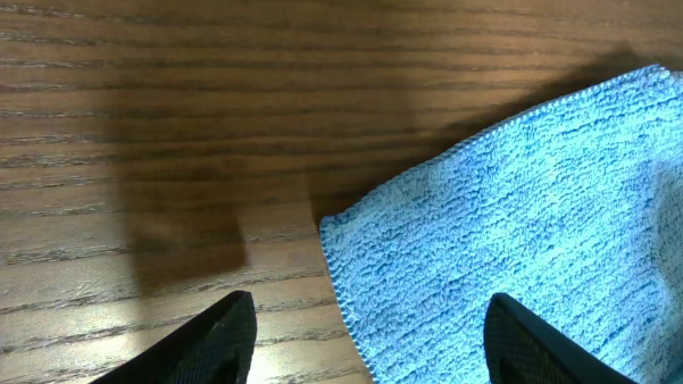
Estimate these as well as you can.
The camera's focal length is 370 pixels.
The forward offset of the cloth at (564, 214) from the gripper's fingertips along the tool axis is 0.057 meters.
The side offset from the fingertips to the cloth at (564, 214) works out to 0.080 meters to the right.
